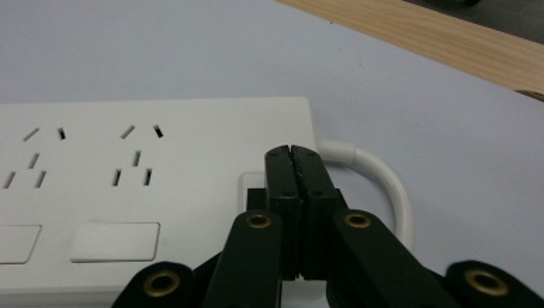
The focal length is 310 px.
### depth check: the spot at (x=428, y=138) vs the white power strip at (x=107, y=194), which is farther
the spot at (x=428, y=138)

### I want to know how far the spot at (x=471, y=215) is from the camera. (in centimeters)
14.0 cm

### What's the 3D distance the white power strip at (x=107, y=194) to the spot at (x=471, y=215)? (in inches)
6.2 in

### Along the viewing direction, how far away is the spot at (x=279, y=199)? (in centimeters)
7.6 cm

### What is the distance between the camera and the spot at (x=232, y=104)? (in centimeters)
14.3 cm

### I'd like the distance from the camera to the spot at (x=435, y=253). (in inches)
5.1 in

